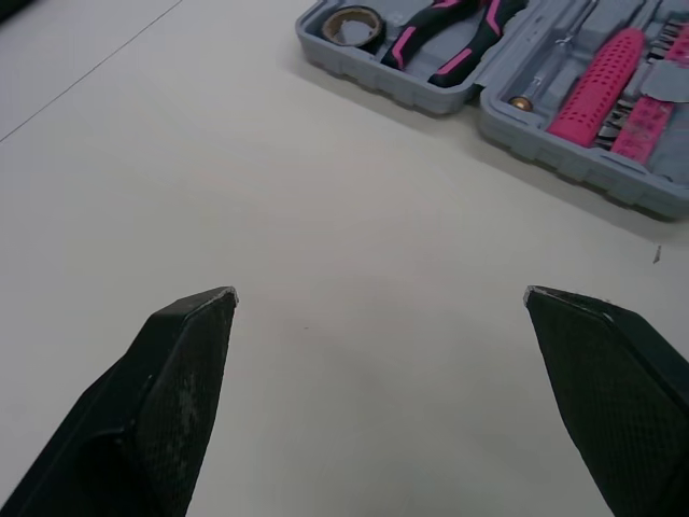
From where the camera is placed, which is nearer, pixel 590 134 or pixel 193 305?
pixel 193 305

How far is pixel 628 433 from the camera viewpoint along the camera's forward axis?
0.07m

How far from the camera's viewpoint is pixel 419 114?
9.73 inches

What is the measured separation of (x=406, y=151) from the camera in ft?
0.77

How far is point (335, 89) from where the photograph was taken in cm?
26.2

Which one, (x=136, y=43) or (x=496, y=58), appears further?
(x=136, y=43)

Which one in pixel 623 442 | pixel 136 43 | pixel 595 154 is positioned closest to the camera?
pixel 623 442

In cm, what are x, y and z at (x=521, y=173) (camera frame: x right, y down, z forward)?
(9.1, -4.5, 22.3)

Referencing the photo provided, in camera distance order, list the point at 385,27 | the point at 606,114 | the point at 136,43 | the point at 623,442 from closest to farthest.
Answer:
the point at 623,442
the point at 606,114
the point at 385,27
the point at 136,43

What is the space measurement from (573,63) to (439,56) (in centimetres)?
7.6

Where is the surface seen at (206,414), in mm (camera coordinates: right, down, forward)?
(-27, 29, 79)

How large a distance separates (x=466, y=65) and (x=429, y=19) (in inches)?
1.83

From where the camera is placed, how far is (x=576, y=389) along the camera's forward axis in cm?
8.1

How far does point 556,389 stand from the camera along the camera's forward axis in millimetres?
90

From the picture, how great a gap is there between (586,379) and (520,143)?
0.17 meters

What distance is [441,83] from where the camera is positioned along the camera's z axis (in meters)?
0.23

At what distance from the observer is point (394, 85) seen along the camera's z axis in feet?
0.78

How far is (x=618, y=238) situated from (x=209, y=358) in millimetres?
198

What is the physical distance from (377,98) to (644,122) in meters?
0.14

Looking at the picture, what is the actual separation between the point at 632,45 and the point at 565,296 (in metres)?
0.22

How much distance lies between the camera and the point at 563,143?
0.661 feet

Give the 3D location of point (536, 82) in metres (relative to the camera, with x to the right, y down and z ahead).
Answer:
(0.102, -0.096, 0.229)

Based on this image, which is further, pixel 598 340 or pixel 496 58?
pixel 496 58
